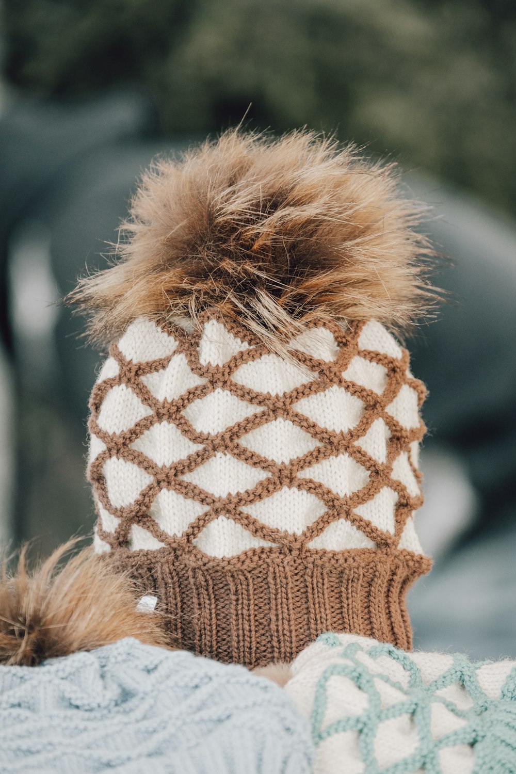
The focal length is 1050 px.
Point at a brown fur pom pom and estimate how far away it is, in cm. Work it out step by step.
Position in the image: (266, 239)
Endpoints: (80, 283), (421, 236)
Size in the image = √((421 − 80)² + (283 − 236)²) = 344 px
Physical size ≈ 21.1 cm
Depth = focal length × physical size ÷ size in the image = 1050 × 21.1 ÷ 344 = 64.4 cm
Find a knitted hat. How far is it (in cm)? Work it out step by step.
Position in the image: (262, 396)
Endpoints: (258, 136), (266, 662)
Size in the image = √((266 − 258)² + (662 − 136)²) = 526 px
Physical size ≈ 31.8 cm
Depth = focal length × physical size ÷ size in the image = 1050 × 31.8 ÷ 526 = 63.5 cm
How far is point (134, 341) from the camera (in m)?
0.648
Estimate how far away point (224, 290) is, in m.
0.635
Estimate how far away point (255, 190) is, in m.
0.634
